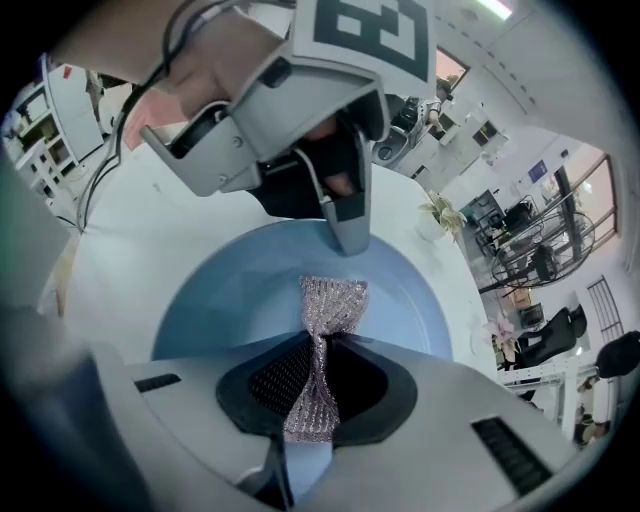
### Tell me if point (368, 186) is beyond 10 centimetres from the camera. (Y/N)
N

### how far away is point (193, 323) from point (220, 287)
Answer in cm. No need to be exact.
roughly 3 centimetres

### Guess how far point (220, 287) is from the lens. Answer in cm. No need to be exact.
roughly 9 centimetres

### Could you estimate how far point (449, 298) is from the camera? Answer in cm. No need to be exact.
roughly 21 centimetres

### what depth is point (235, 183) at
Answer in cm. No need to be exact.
roughly 8 centimetres

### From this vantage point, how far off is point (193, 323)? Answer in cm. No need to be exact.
roughly 8 centimetres

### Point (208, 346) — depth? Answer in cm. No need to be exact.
roughly 8 centimetres

